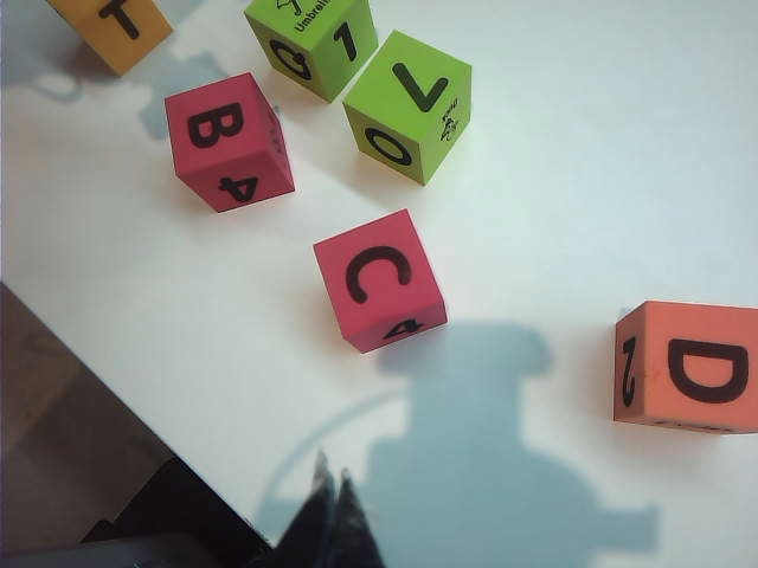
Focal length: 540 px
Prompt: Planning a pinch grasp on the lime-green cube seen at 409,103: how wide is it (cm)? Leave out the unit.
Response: 6.7

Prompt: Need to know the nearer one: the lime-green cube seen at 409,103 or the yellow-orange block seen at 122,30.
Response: lime-green cube

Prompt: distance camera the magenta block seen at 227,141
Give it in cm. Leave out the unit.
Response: 28.8

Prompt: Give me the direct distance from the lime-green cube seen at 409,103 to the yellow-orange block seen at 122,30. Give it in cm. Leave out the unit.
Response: 21.0

